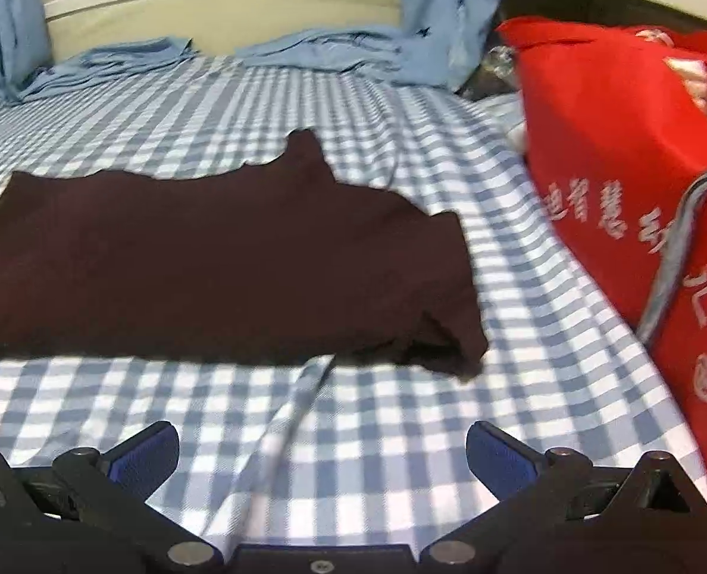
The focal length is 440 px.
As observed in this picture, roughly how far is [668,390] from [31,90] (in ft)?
5.248

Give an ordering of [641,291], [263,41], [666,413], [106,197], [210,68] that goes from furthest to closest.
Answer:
[263,41] → [210,68] → [106,197] → [641,291] → [666,413]

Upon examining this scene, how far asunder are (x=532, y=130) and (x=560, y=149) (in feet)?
0.273

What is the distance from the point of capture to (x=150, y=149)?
25.99 inches

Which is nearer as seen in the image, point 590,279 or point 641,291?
point 641,291

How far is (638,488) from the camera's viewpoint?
6.6 cm

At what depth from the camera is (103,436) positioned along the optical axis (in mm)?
275

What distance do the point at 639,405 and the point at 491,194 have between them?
33.7 centimetres

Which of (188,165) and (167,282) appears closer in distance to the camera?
(167,282)

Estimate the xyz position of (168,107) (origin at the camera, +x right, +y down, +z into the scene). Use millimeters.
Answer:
(-379, -383, 828)

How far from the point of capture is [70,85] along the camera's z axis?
3.380 feet

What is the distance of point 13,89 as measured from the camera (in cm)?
97.5

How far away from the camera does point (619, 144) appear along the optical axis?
1.112 feet

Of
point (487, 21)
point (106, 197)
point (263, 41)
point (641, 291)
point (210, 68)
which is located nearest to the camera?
point (641, 291)

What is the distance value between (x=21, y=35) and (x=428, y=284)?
140.1 centimetres

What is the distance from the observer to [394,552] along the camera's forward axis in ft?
0.178

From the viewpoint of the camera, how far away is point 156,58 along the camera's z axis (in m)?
1.119

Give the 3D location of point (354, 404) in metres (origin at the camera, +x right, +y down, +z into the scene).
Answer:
(0.001, 0.086, 0.322)

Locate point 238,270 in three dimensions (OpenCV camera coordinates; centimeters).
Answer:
(-10.8, -1.6, 41.5)

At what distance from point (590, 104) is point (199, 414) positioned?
45.4 centimetres

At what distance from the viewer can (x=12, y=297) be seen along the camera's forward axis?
1.192 ft

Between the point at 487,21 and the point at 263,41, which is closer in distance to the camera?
the point at 487,21

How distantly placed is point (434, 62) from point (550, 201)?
2.200 ft
